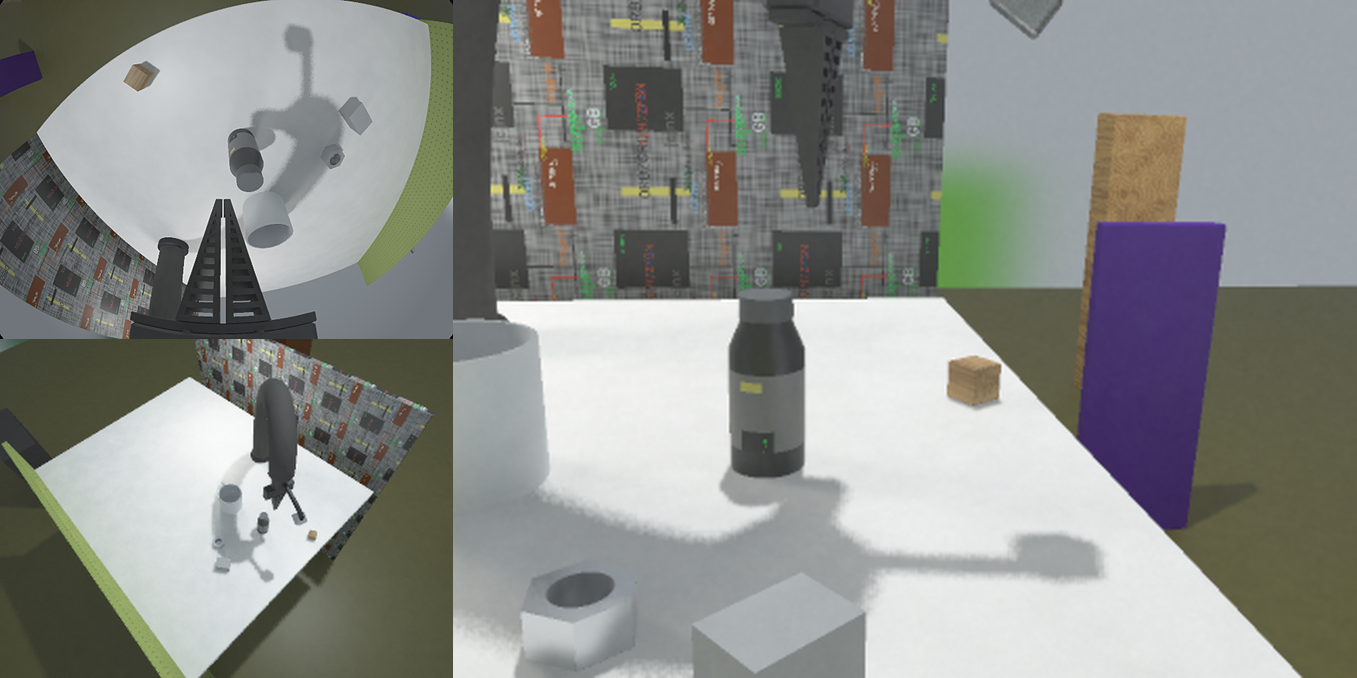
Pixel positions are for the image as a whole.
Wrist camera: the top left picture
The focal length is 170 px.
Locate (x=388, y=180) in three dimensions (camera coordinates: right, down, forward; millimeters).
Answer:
(459, 31, 340)

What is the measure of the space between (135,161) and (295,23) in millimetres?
338

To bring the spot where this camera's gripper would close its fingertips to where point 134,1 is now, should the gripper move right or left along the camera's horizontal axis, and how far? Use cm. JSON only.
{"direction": "left", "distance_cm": 56.7}

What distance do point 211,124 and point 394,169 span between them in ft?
1.597

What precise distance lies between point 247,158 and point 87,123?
0.283 m

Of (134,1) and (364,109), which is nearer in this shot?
(364,109)

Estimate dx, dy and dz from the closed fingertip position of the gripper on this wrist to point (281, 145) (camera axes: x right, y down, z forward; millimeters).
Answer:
(93, -66, 135)

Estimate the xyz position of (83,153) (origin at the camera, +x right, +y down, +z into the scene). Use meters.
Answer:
(-0.288, -0.033, 0.267)

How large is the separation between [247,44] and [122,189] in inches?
13.82

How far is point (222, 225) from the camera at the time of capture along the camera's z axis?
0.397 meters

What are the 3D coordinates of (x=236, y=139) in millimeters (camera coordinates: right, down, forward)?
(13, -39, 231)

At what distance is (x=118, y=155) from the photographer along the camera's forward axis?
10.87 inches

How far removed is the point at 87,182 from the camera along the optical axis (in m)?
0.312

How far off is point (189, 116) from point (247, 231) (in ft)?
0.709

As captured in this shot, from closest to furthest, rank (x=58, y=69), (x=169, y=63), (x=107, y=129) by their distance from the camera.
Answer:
1. (x=169, y=63)
2. (x=107, y=129)
3. (x=58, y=69)

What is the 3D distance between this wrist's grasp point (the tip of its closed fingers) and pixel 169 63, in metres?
0.192

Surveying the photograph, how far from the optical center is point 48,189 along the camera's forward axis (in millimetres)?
292

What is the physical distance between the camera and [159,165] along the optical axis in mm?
292

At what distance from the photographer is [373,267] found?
1.847ft

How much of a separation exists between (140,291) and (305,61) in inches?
32.74

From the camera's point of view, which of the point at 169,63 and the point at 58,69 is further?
the point at 58,69

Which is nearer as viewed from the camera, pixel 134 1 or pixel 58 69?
pixel 134 1

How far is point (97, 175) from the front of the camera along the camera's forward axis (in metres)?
0.301

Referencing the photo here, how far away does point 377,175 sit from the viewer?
32.6 cm

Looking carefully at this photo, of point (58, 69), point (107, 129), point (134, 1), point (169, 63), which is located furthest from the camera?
point (58, 69)

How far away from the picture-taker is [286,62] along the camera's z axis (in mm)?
198
